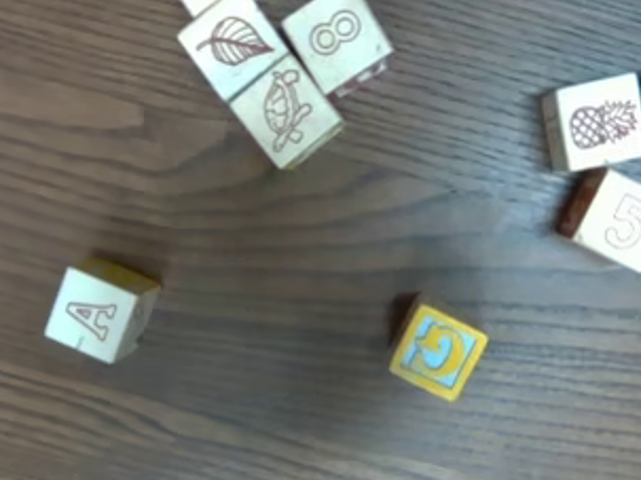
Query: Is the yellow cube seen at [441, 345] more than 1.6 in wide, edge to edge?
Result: no
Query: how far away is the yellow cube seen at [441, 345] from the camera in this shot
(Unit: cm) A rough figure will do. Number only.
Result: 26
